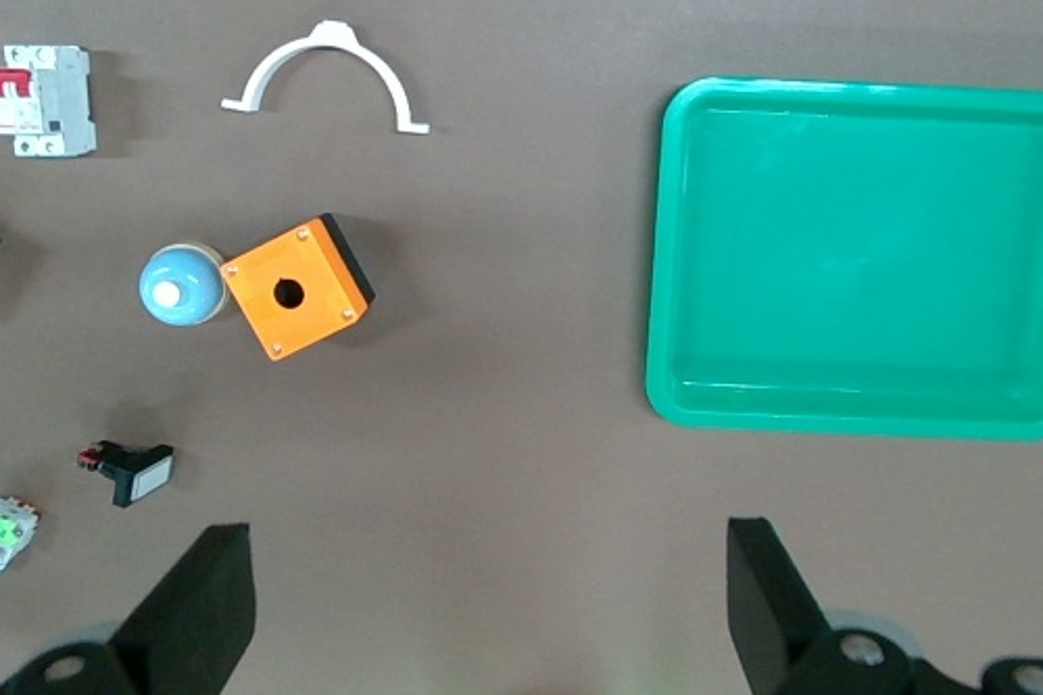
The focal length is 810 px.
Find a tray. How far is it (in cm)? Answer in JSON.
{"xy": [879, 253], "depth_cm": 61.7}
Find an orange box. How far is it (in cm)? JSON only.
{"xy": [299, 289], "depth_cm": 57.7}
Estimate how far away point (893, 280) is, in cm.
62.1
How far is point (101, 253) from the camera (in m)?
0.629
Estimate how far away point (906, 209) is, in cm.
61.0
